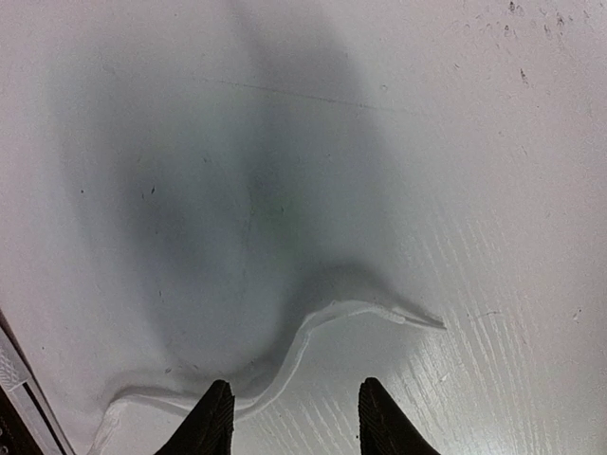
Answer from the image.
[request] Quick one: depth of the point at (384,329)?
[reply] 0.112m
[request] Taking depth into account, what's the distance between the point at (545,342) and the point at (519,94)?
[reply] 0.100m
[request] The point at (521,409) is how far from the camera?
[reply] 0.105m
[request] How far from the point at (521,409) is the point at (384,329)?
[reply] 0.080m
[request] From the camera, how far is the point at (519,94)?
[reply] 0.097m
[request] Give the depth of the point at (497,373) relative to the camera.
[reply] 0.106m
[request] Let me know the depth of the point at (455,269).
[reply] 0.106m
